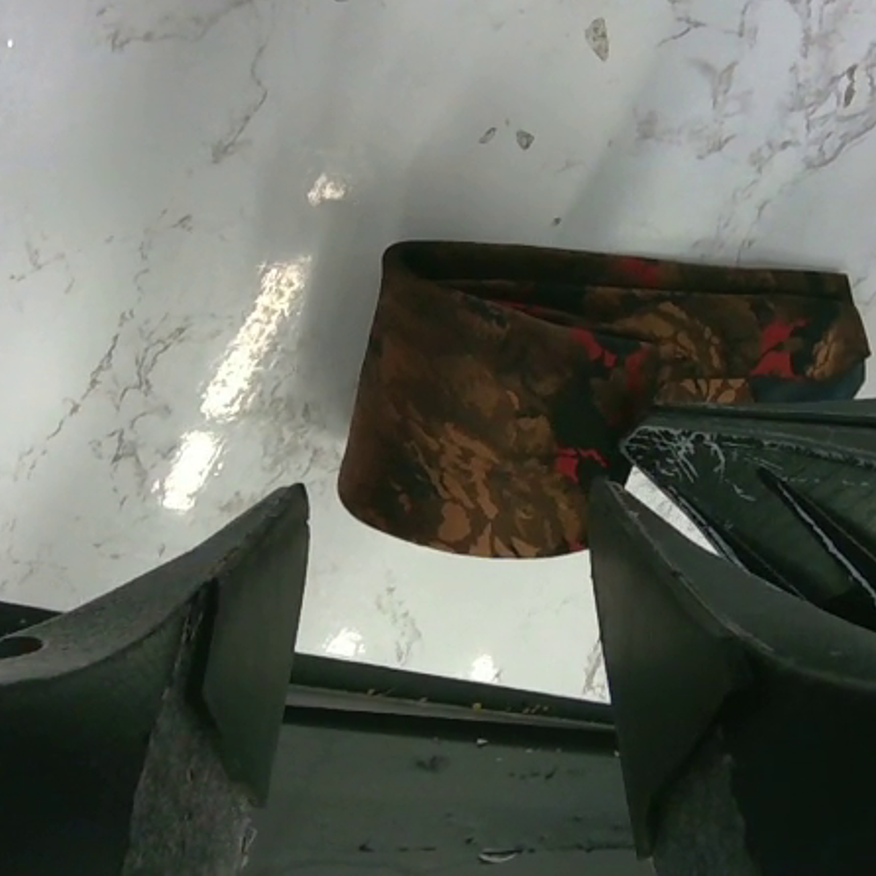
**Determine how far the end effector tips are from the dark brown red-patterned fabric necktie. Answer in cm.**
5

